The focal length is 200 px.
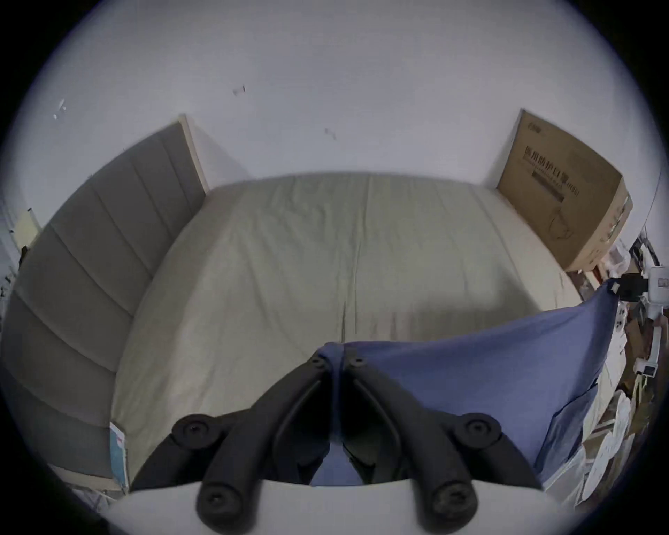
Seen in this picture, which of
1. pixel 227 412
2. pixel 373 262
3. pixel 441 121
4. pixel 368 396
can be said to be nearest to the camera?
pixel 368 396

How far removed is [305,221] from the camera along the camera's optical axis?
0.56 metres

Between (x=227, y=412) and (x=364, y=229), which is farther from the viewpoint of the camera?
(x=364, y=229)

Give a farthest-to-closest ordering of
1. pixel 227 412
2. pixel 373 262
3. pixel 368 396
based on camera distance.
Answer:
pixel 373 262, pixel 227 412, pixel 368 396

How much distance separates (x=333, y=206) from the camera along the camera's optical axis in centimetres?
60.5

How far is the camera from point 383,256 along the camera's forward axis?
0.47 m

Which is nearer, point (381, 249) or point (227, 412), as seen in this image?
point (227, 412)

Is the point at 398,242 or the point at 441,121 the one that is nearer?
the point at 398,242

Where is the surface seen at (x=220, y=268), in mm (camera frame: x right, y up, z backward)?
(-290, -1, -448)

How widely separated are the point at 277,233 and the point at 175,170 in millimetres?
498

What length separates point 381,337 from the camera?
13.43 inches

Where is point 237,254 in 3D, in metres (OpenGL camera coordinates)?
(-0.255, 0.036, -0.478)

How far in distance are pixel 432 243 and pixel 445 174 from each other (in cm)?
54.9

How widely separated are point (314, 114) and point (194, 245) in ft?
2.05

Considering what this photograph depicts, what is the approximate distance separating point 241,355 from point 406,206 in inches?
24.29

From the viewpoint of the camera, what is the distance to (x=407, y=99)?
0.54m

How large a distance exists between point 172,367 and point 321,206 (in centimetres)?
59.2

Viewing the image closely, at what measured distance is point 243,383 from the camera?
28.4 cm

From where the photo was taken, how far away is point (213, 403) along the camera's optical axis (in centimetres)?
25.3

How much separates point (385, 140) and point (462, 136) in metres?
0.37

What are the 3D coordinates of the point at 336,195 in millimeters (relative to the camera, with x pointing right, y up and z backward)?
(6, 247, -645)

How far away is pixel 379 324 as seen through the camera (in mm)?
357

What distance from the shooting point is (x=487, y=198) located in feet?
2.31
